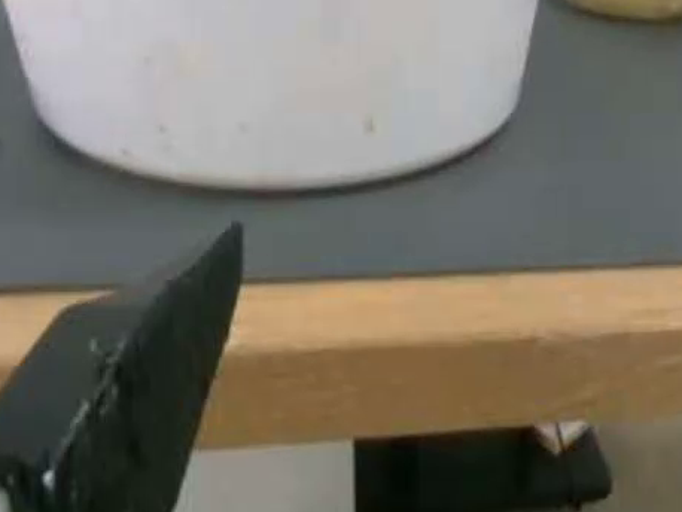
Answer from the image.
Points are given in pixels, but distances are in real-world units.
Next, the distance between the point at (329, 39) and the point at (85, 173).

approximately 9.8 centimeters

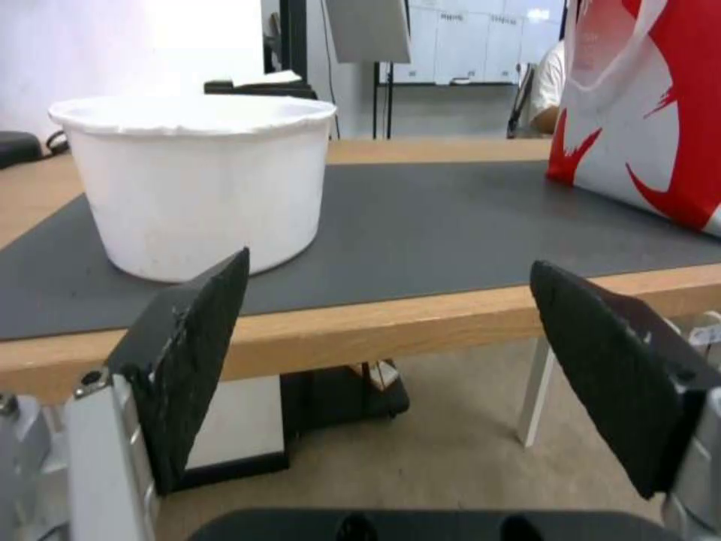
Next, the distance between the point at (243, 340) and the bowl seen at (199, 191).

approximately 8.8 centimeters

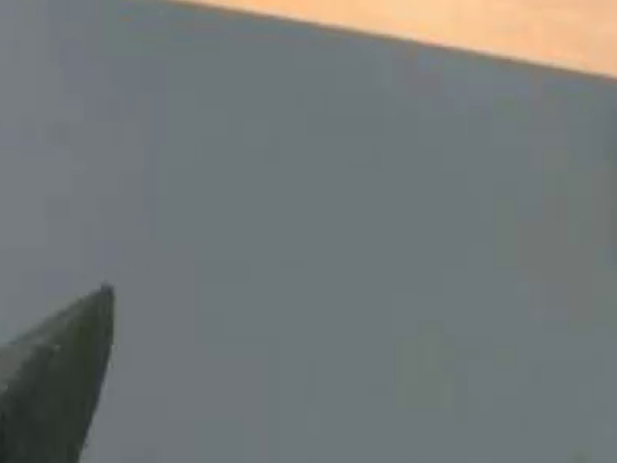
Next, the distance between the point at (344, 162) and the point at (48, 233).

approximately 16.1 centimeters

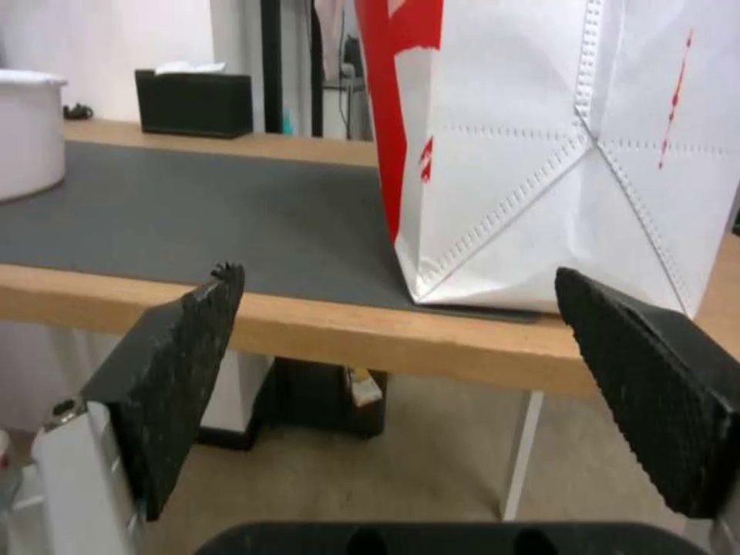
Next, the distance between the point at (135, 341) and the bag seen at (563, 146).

approximately 26.0 centimeters

